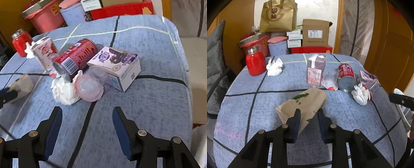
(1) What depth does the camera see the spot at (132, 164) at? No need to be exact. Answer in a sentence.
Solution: I'd estimate 12 cm.
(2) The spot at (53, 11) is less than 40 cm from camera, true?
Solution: No
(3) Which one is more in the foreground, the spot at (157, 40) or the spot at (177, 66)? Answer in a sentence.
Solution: The spot at (177, 66) is the nearer one.
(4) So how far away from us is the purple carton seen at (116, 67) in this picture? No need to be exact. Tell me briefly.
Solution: Depth: 17 cm.
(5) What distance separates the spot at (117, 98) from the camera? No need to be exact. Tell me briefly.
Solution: Maybe 19 cm.
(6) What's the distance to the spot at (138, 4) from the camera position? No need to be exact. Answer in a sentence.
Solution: I'd estimate 58 cm.
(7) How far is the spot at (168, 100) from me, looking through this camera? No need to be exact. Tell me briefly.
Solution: Looks like 16 cm.
